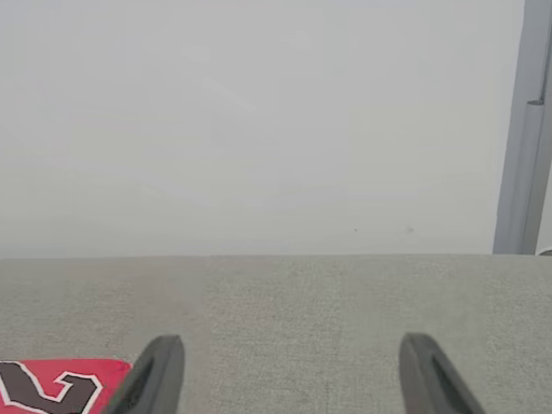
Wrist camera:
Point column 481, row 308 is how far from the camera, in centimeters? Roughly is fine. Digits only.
38

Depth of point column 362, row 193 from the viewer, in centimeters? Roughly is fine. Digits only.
63

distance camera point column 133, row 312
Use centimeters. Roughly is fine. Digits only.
40

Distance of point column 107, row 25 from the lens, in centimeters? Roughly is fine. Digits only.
59

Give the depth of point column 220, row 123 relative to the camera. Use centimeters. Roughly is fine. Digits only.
62

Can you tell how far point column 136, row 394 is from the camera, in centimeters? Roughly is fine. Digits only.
9

